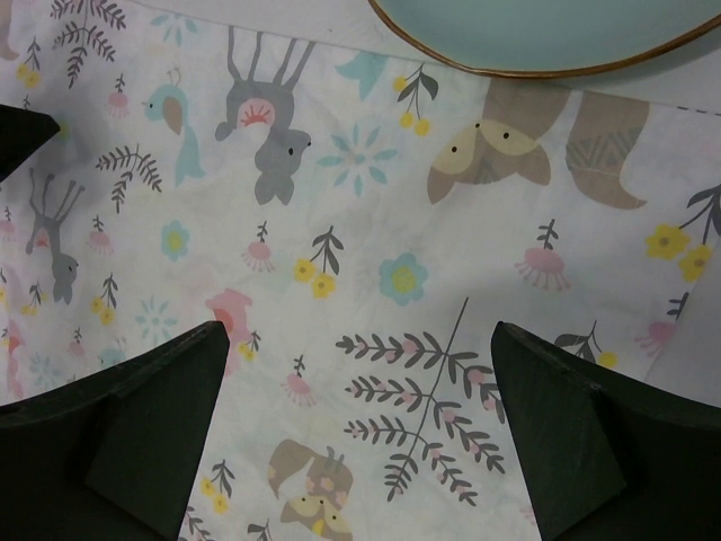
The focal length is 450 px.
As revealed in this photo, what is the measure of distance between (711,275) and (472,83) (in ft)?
0.409

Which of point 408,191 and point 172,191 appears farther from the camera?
point 172,191

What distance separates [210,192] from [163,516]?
207 mm

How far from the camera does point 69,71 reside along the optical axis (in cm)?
32.8

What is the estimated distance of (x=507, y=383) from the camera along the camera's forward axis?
0.433ft

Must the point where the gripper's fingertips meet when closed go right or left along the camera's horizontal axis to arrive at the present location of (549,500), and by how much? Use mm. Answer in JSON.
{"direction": "right", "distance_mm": 45}

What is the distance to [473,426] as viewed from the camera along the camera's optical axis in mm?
212

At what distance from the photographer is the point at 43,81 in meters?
0.342

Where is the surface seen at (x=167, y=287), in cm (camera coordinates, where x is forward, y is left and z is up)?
(29.7, 12.7, -1.3)

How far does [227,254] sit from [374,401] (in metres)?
0.125

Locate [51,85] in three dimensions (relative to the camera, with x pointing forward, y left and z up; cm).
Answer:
(33.8, 23.5, 14.2)

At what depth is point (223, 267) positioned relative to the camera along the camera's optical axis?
27.4 cm

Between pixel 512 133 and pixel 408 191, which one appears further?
pixel 408 191

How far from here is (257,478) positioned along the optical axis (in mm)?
275

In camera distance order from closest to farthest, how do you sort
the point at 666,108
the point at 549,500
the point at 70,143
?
the point at 549,500, the point at 666,108, the point at 70,143

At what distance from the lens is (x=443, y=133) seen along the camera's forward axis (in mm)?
208

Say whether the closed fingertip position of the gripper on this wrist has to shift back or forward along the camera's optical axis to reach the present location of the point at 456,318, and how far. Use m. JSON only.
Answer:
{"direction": "forward", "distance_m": 0.063}

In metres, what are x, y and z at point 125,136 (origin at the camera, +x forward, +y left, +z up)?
(0.305, 0.160, 0.091)

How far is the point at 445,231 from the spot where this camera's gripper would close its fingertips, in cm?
8.5

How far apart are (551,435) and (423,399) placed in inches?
4.90

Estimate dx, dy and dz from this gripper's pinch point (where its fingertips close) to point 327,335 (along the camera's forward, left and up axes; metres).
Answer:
(0.095, 0.016, -0.016)

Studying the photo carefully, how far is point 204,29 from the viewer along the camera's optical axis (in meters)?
0.269

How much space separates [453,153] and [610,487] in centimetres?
15.9

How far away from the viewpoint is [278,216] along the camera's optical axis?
0.253 metres

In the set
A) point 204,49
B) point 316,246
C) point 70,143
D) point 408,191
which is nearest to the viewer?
point 408,191

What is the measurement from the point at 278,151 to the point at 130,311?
0.166 meters
